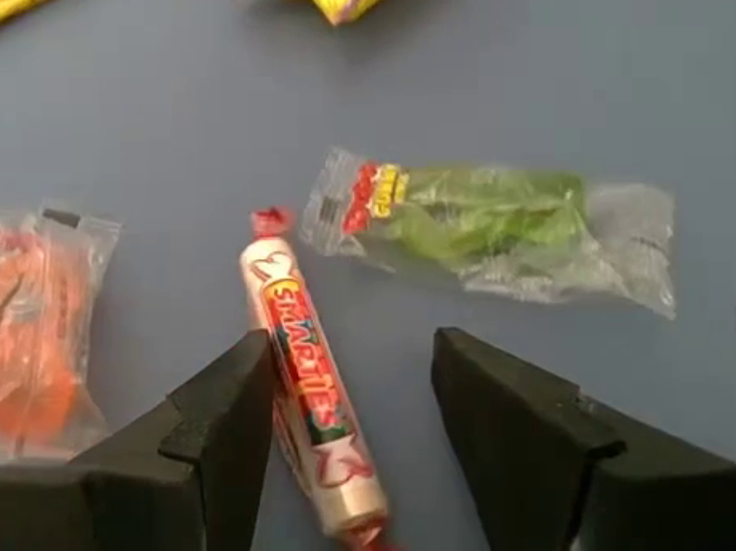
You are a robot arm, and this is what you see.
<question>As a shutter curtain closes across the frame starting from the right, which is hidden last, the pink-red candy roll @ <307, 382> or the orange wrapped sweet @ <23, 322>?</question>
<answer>the orange wrapped sweet</answer>
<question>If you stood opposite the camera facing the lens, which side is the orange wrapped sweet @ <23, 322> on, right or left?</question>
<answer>right</answer>
